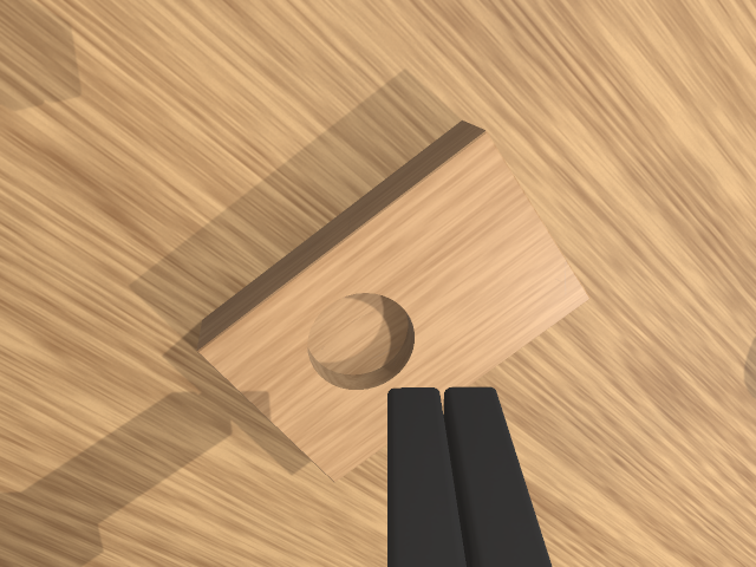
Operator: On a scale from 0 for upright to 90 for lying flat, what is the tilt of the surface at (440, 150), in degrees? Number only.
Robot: 0
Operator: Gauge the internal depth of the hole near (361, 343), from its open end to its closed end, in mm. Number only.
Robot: 10
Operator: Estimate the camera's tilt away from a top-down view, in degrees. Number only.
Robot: 25
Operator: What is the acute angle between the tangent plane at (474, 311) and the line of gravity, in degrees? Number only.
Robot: 90
